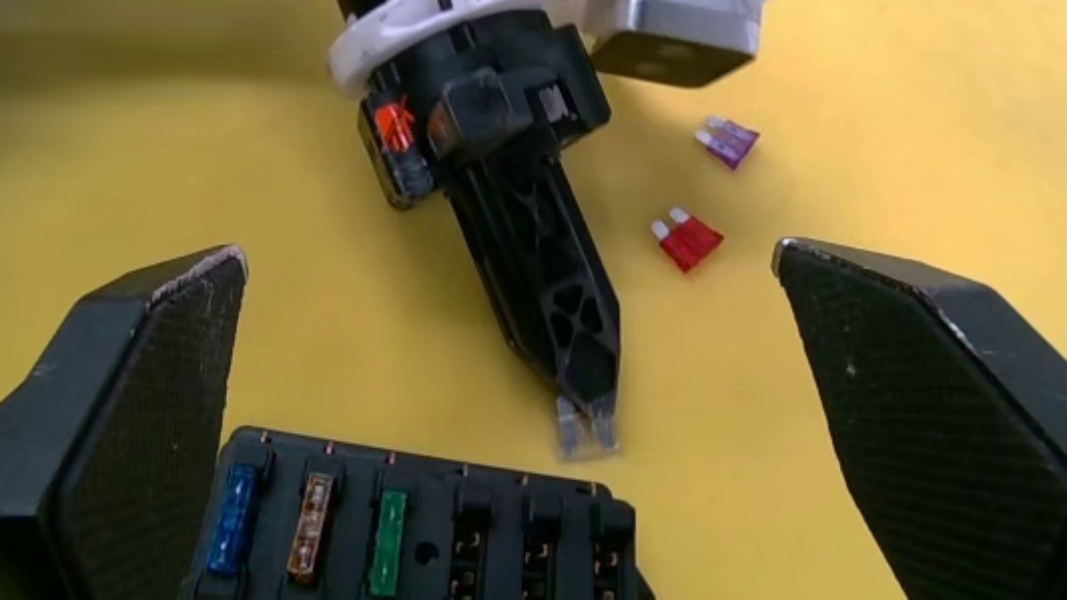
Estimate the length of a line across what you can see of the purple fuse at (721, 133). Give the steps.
Real size ≈ 1.9 cm
Edges: (706, 120), (747, 155)
Size in pixels = √((747 − 706)² + (155 − 120)²) = 54 px
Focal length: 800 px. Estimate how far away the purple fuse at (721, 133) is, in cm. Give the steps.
Depth = focal length × real size ÷ size in pixels = 800 × 1.9 ÷ 54 = 28.1 cm
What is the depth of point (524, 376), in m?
0.21
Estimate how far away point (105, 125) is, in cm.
23.6
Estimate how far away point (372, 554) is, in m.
0.16
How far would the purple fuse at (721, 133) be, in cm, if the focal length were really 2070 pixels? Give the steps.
Depth = focal length × real size ÷ size in pixels = 2070 × 1.9 ÷ 54 = 72.8 cm
